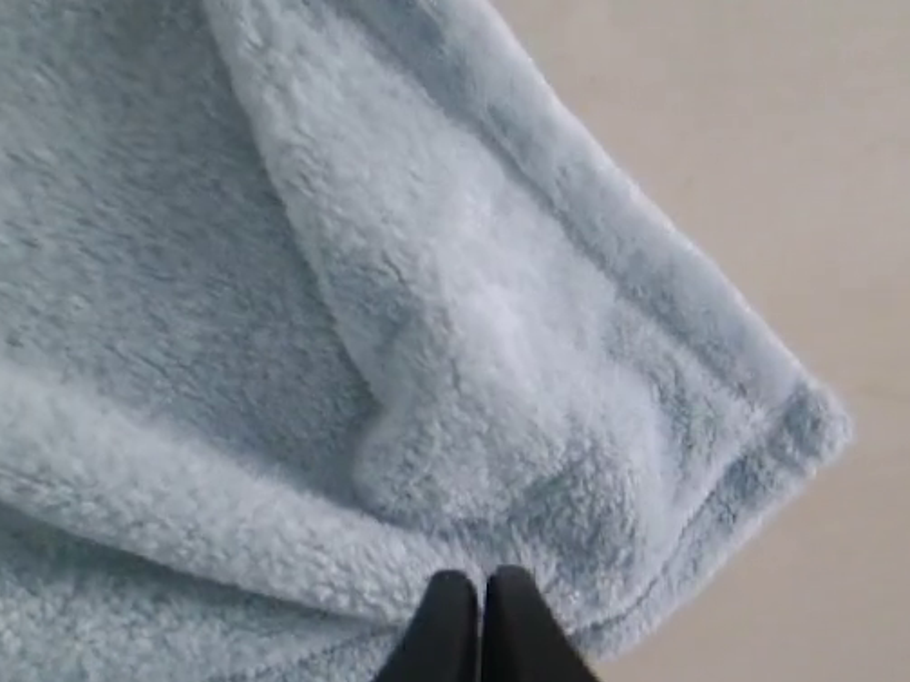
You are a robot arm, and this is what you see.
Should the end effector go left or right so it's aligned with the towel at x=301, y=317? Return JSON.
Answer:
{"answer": "left"}
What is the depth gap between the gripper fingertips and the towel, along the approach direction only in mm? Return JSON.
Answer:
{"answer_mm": 97}
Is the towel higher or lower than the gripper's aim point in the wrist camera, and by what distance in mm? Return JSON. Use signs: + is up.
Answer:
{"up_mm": 17}
